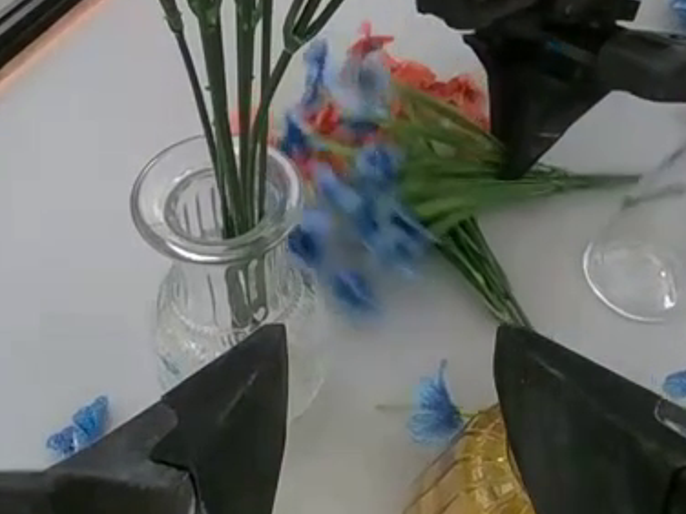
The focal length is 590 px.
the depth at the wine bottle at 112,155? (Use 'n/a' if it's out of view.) n/a
